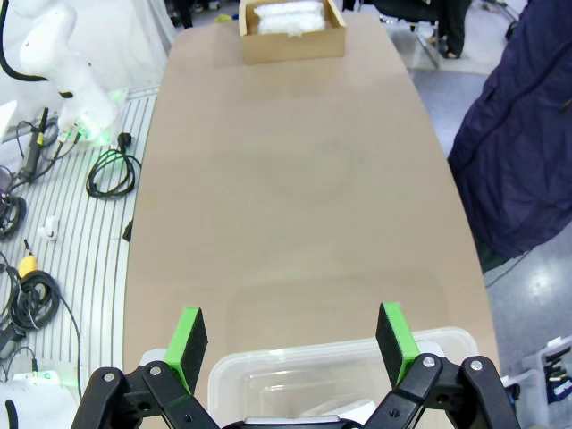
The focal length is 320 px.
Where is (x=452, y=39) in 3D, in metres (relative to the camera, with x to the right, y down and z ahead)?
(1.235, -1.347, 1.932)

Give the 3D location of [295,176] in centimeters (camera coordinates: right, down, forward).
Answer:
(1.6, -7.9, 57.3)

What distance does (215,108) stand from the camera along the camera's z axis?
0.659m

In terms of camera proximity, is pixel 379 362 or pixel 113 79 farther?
pixel 113 79

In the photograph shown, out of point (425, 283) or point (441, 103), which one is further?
point (441, 103)

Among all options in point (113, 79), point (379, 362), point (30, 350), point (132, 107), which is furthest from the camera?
point (113, 79)

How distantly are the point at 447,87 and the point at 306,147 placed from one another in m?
1.855

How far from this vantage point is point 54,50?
0.546 m

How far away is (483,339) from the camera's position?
1.401 feet

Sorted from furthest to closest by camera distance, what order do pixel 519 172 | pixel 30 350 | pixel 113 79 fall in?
pixel 113 79 > pixel 30 350 > pixel 519 172

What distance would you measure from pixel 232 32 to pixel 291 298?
73.4 cm

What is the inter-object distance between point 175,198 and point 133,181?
10.17 inches

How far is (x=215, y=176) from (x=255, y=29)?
49.3 cm

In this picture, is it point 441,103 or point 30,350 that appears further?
point 441,103

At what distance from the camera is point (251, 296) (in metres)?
0.484

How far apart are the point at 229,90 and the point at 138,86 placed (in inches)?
63.82

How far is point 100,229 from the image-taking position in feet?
2.296

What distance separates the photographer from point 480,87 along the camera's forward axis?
192.5 cm

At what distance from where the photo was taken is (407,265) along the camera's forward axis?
491 mm

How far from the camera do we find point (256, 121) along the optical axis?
63.5 centimetres

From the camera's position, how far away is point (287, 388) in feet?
1.394

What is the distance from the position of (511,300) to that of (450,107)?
1239 millimetres

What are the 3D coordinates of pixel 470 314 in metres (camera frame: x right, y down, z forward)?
(0.293, 0.148, 0.447)
